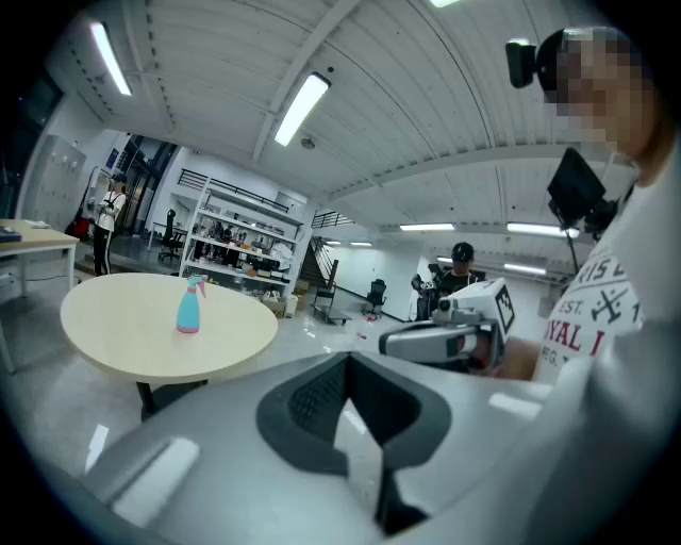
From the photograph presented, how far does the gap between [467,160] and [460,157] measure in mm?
116

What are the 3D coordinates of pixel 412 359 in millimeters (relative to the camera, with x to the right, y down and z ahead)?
(68, 86, 142)

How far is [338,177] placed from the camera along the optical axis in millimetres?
2895

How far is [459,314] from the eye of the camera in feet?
0.587

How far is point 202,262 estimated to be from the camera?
2155 millimetres

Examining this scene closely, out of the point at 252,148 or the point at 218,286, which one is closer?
the point at 218,286

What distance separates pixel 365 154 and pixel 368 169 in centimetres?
35.9

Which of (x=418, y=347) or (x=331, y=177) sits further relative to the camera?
(x=331, y=177)

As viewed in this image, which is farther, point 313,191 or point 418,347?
point 313,191

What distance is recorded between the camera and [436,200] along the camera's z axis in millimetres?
2673

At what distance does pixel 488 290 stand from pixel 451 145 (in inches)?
89.00

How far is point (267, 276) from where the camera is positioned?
9.425 ft

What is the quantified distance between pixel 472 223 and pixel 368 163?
2598mm

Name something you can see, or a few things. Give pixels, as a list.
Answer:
- bottle (188,308)

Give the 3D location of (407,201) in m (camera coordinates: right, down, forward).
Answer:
(1.322, -1.510, 3.095)

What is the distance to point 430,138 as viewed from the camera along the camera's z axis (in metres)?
1.443

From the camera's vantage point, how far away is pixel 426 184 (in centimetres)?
234.4

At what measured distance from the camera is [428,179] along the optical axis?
2198 mm
